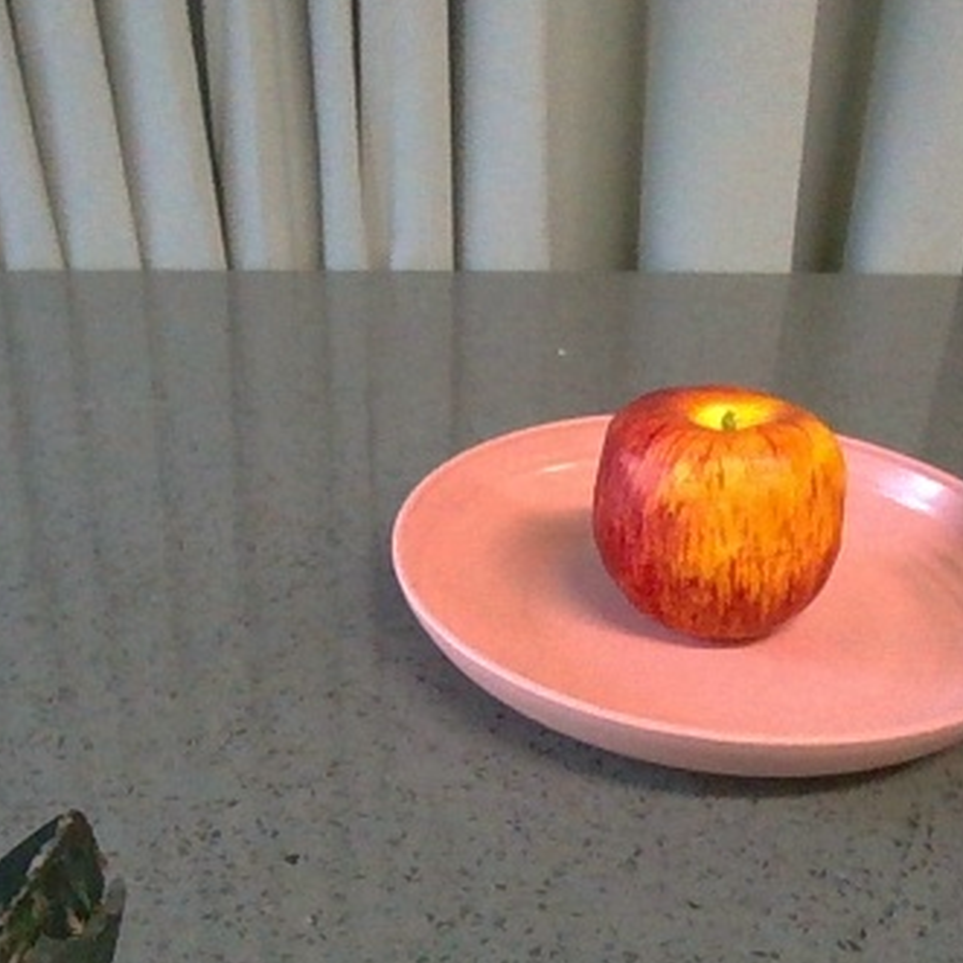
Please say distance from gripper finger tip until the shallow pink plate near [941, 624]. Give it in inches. The separation between the fingertips and the shallow pink plate measures 11 in.
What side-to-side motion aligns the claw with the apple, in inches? The lateral move that lines the hand up with the apple is 2 in right.
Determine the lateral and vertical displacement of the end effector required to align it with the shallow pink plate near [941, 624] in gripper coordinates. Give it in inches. The in-plane displacement from the gripper axis to the shallow pink plate near [941, 624] amounts to 5 in right and 4 in down.
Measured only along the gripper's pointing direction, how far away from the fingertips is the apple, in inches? Along the tool axis, the apple sits beyond the tool tip by 8 in.
